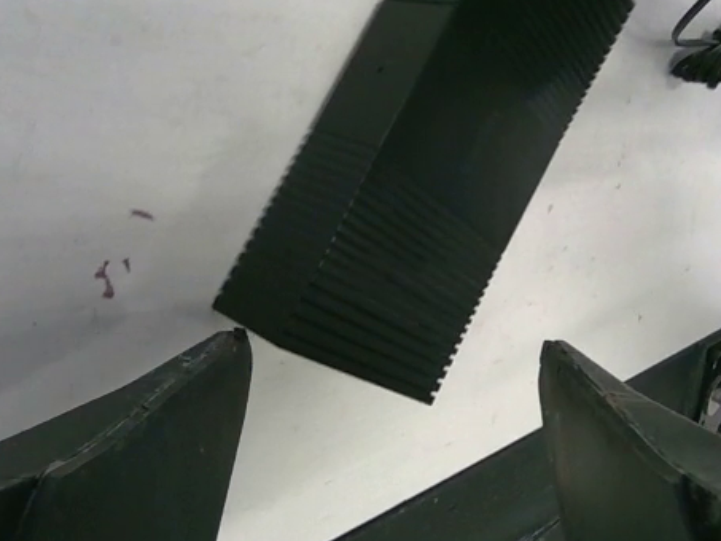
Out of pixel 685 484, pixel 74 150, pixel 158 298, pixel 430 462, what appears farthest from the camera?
pixel 430 462

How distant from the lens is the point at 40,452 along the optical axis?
86mm

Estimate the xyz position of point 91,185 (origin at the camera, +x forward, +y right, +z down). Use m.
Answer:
(0.146, -0.055, -0.017)

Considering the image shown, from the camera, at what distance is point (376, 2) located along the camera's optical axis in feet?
0.581

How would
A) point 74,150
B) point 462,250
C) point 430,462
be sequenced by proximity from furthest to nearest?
point 430,462 > point 462,250 > point 74,150

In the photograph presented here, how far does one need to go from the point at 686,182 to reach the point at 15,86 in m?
0.306

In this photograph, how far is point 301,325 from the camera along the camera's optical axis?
0.521 feet

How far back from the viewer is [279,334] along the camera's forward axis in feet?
0.511

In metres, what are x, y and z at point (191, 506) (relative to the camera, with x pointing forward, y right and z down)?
(0.117, -0.028, 0.039)

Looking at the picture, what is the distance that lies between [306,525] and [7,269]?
129 millimetres

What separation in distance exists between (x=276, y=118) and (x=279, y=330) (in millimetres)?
52

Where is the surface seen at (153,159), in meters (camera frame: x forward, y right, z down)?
(0.153, -0.044, -0.024)

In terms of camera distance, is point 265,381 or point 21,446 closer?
point 21,446

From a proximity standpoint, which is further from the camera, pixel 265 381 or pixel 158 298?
pixel 265 381

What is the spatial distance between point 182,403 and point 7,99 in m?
0.067

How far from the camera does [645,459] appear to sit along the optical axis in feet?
0.260

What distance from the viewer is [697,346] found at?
16.69 inches

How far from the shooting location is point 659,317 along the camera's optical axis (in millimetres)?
367

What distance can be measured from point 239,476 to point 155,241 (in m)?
0.077

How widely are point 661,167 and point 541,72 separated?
0.502ft

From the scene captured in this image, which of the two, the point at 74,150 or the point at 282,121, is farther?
the point at 282,121

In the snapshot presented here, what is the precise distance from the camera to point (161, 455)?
0.104m

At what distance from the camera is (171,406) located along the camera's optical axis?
0.107 metres
